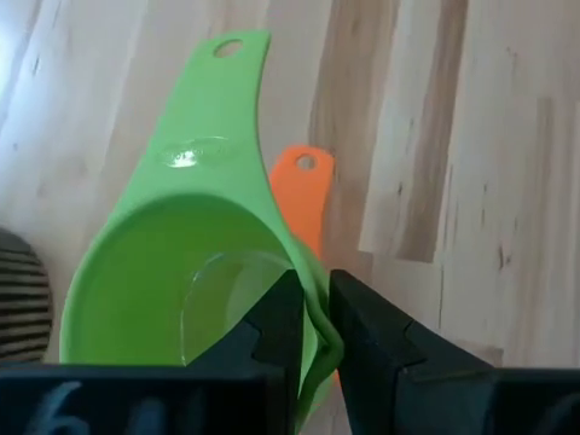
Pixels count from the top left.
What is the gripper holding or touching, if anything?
The rim of a green cup
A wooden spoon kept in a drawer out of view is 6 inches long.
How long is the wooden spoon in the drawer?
The wooden spoon is 6 inches long.
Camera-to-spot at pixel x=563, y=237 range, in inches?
8.9 inches
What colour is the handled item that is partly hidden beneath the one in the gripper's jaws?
Orange
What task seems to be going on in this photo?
A gripper seems to be picking up or moving a green cup with a handle.
